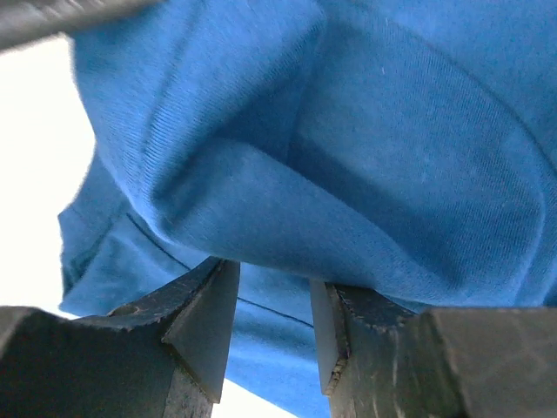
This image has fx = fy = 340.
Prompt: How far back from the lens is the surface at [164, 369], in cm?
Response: It's roughly 6.3 cm from the lens.

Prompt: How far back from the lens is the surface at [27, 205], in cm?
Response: It's roughly 20.3 cm from the lens.

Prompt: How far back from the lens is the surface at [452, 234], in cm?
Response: It's roughly 12.1 cm from the lens.

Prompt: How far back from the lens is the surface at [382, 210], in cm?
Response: It's roughly 12.8 cm from the lens.

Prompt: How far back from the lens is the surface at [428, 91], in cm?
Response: It's roughly 11.0 cm from the lens.

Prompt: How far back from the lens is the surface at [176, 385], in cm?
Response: It's roughly 6.9 cm from the lens.

